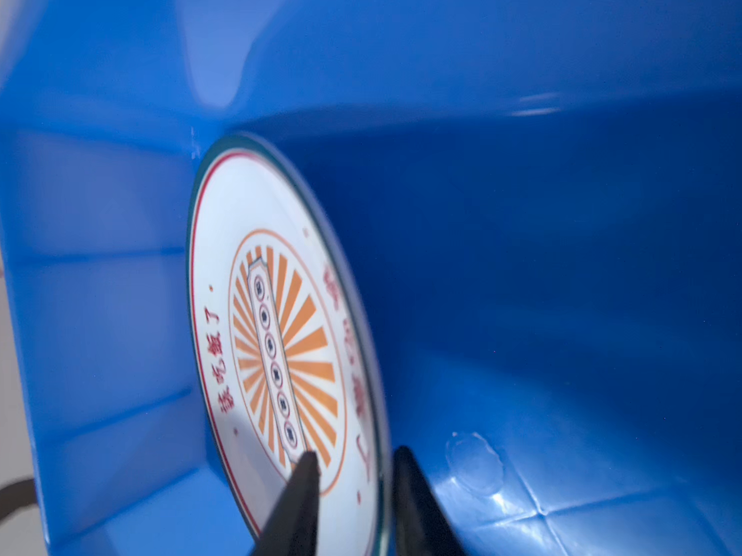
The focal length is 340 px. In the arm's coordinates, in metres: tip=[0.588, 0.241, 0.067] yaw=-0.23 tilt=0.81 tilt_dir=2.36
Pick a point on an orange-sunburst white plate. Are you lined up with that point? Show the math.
Orange-sunburst white plate: pixel (279, 328)
Where the gripper would land if lowered straight down: (366, 457)
Offset right in the picture: about -0.065 m
Offset up in the picture: about 0.025 m
Picture right, in the arm's axes = (cos(yaw), sin(yaw)) = (cos(-0.23), sin(-0.23)) = (0.974, -0.228)
Picture up, in the arm's axes = (-sin(yaw), cos(yaw)) = (0.228, 0.974)
Move = offset right * picture right + offset up * picture up = -0.065 * (0.974, -0.228) + 0.025 * (0.228, 0.974) = (-0.058, 0.039) m
Target = tip + move = (0.588, 0.241) + (-0.058, 0.039) = (0.530, 0.280) m
Distance to move = sqrt((-0.058)^2 + 0.039^2) = 0.070 m
Lined up (within 0.02 m)? 0.070 >= 0.02, so no
